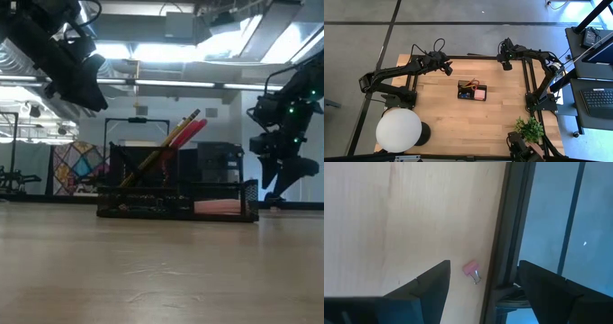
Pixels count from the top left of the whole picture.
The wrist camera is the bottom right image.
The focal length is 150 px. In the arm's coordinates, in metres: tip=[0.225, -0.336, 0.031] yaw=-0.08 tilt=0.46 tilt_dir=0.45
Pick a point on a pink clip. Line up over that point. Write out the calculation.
Pink clip: pixel (472, 270)
Going straight down, the gripper lands at: (463, 256)
Offset right in the image ≈ 0.009 m
Offset up in the image ≈ -0.014 m
Image right, in the arm's axes = (cos(yaw), sin(yaw)) = (cos(-0.08), sin(-0.08)) = (0.997, -0.080)
Image up, in the arm's axes = (-sin(yaw), cos(yaw)) = (0.080, 0.997)
Move = offset right × image right + offset up × image up = 0.009 × (0.997, -0.080) + (-0.014) × (0.080, 0.997) = (0.008, -0.015) m
Goal = tip + move = (0.225, -0.336) + (0.008, -0.015) = (0.233, -0.351) m
Distance to move = √(0.008² + (-0.015)²) = 0.017 m
Lined up before moving (within 0.02 m)? 0.017 < 0.02, so yes
